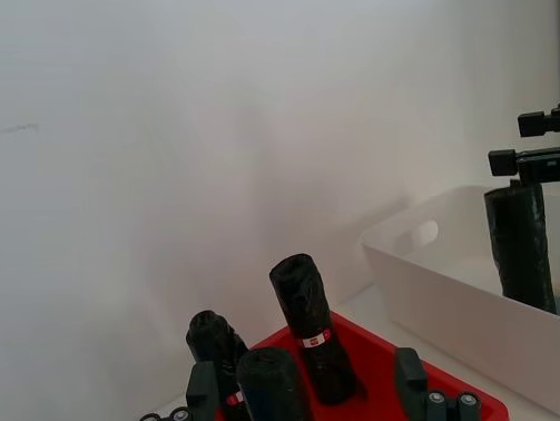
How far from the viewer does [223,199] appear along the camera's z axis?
529 millimetres

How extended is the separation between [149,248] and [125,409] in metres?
0.19

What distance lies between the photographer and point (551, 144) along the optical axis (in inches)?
31.39

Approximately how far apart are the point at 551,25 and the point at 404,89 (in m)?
0.35

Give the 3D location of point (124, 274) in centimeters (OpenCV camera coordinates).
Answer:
(-17.3, 7.1, 48.7)

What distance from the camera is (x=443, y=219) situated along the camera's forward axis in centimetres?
60.1

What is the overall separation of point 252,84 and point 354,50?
0.510 ft

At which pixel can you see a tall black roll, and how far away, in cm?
[280,403], 27.1 cm

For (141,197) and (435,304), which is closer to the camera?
(435,304)

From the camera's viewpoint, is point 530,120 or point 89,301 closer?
point 530,120

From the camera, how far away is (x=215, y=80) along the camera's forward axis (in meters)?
0.50

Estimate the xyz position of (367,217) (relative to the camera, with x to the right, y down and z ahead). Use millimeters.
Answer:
(127, 11, 635)

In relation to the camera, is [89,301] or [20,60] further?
[89,301]

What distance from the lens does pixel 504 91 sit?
72.7cm

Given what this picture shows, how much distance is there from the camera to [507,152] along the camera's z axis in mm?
314

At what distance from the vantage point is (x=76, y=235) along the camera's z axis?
459 millimetres

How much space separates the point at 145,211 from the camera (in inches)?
19.25

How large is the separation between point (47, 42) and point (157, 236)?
22.0 cm
